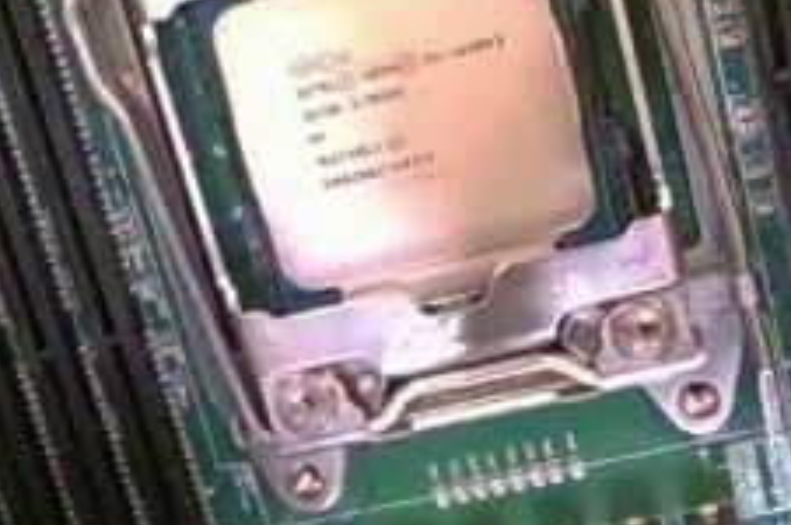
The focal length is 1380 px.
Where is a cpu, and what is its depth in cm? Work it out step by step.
Position in the image: (393, 106)
Endpoints: (246, 163), (572, 68)
Apparent size = √((572 − 246)² + (163 − 68)²) = 340 px
Real size ≈ 4.3 cm
Depth = focal length × real size / apparent size = 1380 × 4.3 / 340 = 17.5 cm
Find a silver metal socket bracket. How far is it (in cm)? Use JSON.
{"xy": [358, 369], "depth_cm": 18.9}
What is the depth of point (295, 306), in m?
0.185
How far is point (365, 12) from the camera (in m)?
0.172
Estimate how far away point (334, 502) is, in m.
0.200
